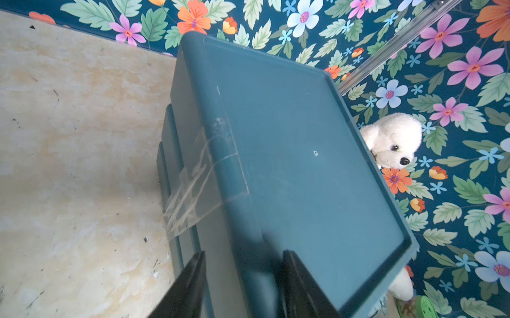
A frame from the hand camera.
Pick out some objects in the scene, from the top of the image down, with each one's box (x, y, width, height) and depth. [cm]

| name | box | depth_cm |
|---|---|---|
| blue plastic storage box | [158, 32, 260, 286] | 12.3 |
| white plush toy | [360, 113, 62, 188] | 41.8 |

